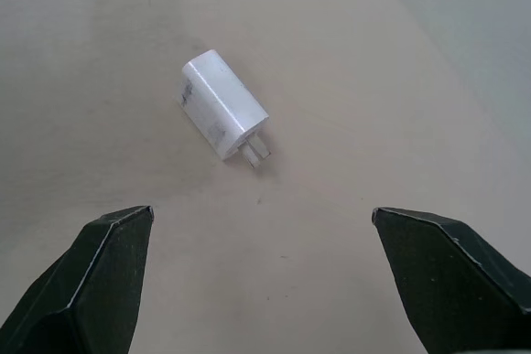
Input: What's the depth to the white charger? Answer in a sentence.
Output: Seen from the camera, the white charger lies at a depth of 179 millimetres.
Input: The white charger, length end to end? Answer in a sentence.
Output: Lengthwise, the white charger comes in at around 66 millimetres.
